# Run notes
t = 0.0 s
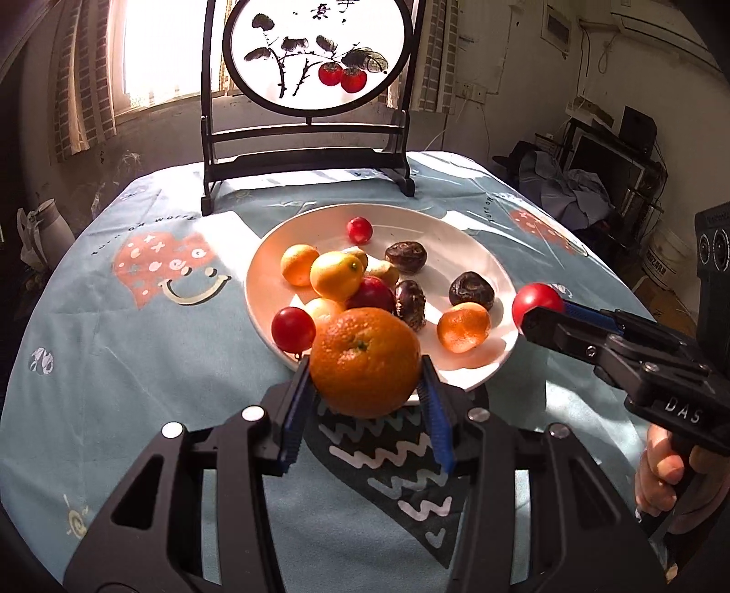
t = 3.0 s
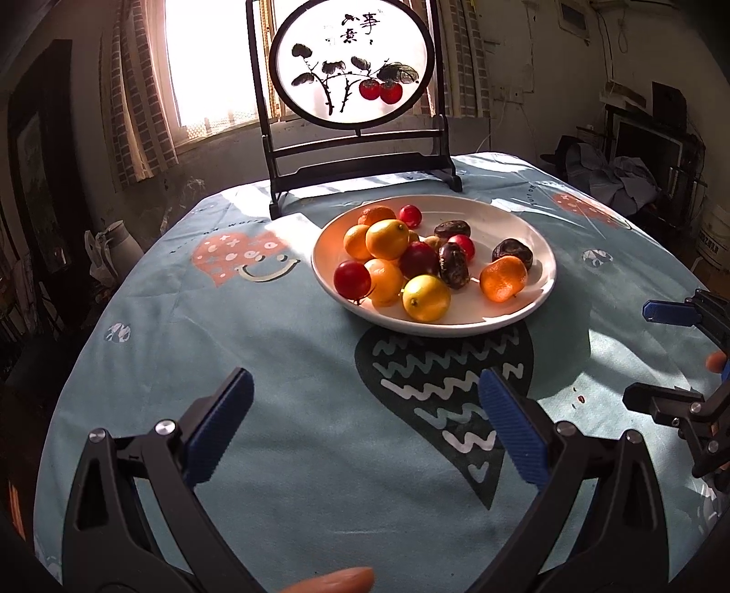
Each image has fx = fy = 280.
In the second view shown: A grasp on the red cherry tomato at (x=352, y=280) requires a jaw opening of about 1.1 inches.
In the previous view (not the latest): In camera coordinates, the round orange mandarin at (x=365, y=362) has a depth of 3.8 inches.
